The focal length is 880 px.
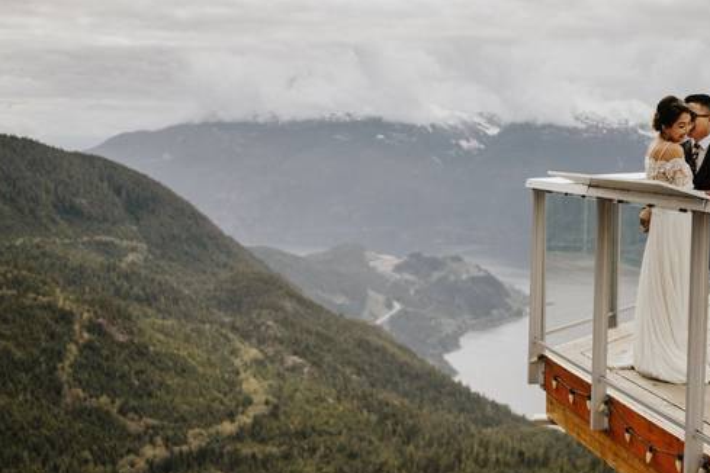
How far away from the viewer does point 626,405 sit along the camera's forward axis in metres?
5.43

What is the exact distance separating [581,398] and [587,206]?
143 centimetres

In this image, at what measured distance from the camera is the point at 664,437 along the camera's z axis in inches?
192

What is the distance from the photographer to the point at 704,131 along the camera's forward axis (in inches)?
250

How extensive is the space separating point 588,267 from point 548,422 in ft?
7.06

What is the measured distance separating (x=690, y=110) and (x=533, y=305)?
1976mm

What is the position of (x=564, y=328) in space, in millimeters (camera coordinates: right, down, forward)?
(1634, 716, 6666)

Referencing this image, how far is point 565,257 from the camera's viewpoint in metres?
6.20

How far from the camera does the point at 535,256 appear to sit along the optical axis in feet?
21.3

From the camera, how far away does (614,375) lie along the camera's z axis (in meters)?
5.74

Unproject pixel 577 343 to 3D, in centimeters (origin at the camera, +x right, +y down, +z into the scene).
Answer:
(175, 84, 670)

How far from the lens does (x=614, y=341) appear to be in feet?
20.6

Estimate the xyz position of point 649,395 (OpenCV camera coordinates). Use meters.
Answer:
(1.85, 0.99, 5.28)

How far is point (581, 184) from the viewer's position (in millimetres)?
5728

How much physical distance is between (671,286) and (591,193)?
786 millimetres

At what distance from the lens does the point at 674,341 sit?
5.39 m
